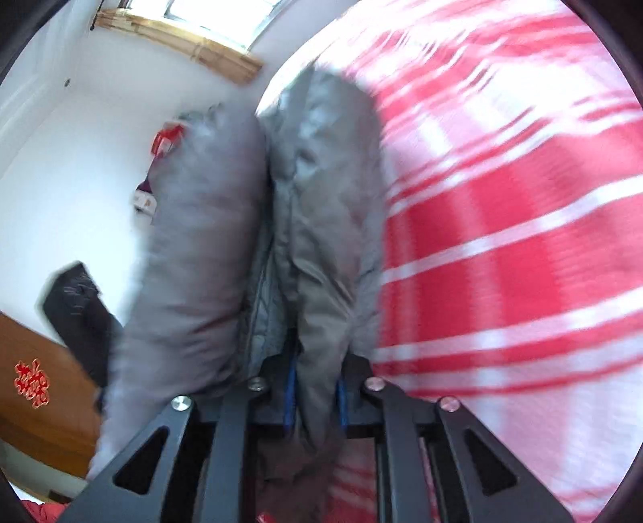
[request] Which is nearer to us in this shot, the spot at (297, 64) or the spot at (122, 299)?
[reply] That's the spot at (297, 64).
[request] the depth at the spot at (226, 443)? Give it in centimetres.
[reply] Its depth is about 5.0 cm.
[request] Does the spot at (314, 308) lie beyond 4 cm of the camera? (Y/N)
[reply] Y
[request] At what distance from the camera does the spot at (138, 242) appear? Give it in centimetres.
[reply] Somewhere near 160.5 cm.
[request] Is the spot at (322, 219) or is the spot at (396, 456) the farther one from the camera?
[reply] Looks like the spot at (322, 219).
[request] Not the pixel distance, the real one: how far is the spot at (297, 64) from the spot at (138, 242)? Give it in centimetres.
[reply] My estimate is 175.6 cm.
